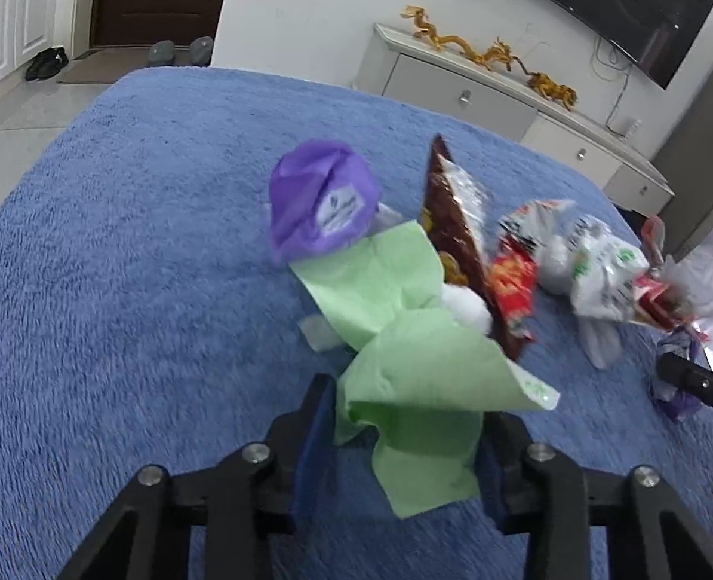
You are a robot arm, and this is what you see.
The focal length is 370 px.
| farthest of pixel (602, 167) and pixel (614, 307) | pixel (602, 167) |
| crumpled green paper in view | yes |
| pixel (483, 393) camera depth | 3.3 inches |
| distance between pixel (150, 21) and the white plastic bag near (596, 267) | 91.4 inches |
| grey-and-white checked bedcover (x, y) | can't see any grey-and-white checked bedcover |
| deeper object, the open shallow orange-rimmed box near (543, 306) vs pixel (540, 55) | no open shallow orange-rimmed box visible |
